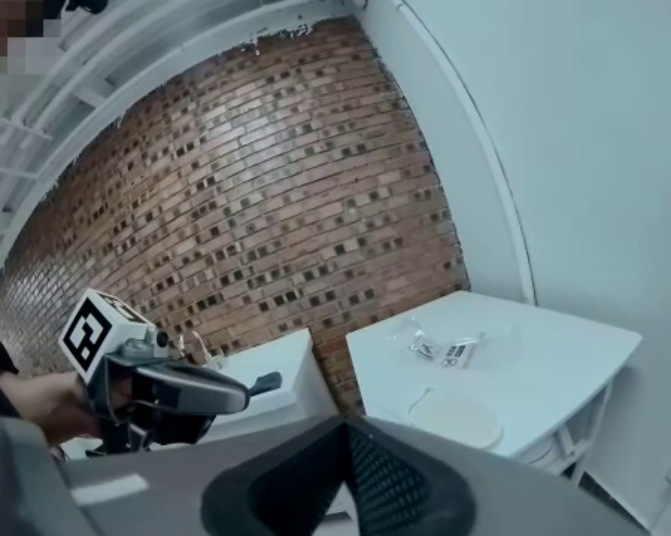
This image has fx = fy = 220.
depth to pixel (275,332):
105 cm.
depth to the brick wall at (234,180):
104 cm.
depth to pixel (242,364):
88 cm.
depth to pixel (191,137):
103 cm.
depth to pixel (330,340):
106 cm.
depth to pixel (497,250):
78 cm.
